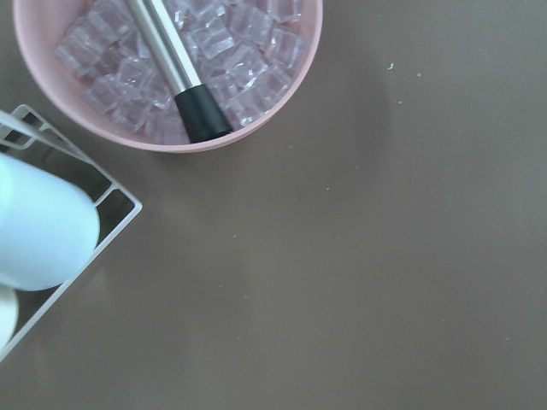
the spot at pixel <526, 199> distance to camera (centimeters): 35.8
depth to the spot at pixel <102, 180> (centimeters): 34.1
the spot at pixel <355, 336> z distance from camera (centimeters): 33.7
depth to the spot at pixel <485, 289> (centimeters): 34.7
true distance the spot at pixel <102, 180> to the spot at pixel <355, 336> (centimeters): 25.4
